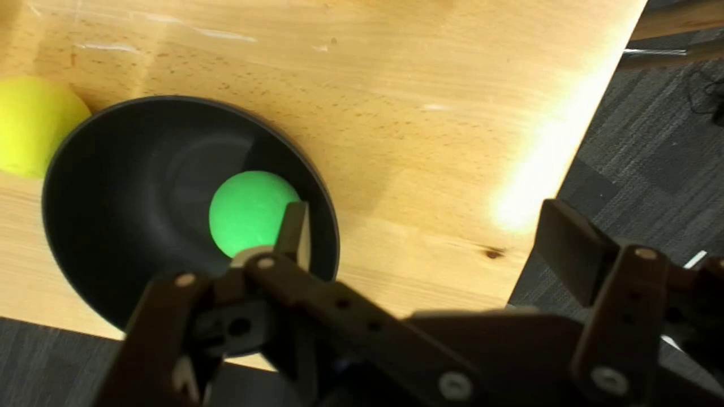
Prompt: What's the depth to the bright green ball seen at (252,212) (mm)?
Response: 257 millimeters.

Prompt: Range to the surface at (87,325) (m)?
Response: 0.362 meters.

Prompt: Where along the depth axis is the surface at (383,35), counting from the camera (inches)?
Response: 10.4 inches.

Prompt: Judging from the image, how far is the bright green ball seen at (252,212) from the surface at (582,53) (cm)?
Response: 23.0 centimeters.

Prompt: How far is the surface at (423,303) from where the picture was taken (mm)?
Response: 336 millimeters.

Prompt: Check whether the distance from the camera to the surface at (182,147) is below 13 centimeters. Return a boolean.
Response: False

